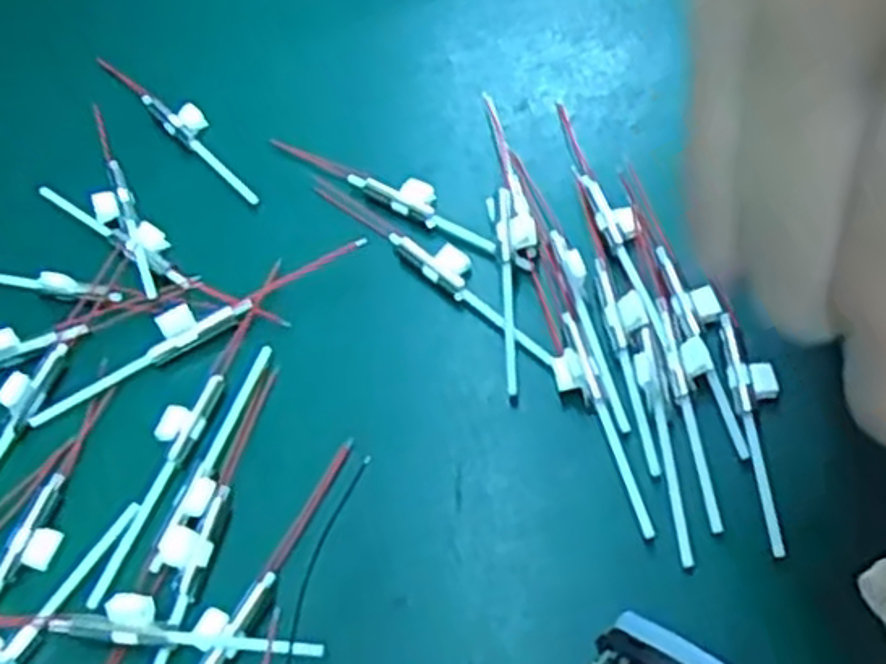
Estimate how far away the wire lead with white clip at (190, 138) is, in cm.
30.7
